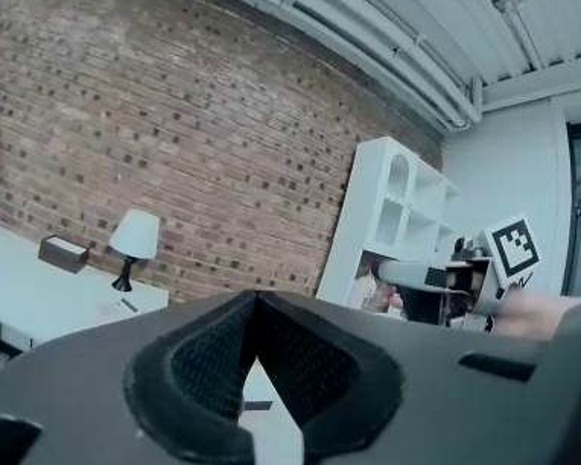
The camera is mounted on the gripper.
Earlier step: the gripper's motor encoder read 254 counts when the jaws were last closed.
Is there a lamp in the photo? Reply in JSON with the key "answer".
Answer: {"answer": "yes"}
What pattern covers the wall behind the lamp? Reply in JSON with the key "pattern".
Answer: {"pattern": "brick"}
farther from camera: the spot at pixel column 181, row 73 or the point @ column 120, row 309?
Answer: The spot at pixel column 181, row 73.
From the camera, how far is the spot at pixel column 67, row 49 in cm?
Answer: 60 centimeters.
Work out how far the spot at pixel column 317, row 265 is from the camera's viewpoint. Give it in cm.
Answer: 151 centimeters.
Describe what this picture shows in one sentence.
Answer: A tilted, wide-angle view past dark gripper fingers shows a room with a brick wall, a lamp on a white surface, a white cabinet, and a hand near a device bearing a black-and-white square marker.
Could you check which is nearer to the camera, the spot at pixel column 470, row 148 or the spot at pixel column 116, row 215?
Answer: The spot at pixel column 116, row 215.
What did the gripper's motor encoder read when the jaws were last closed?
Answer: 254 counts
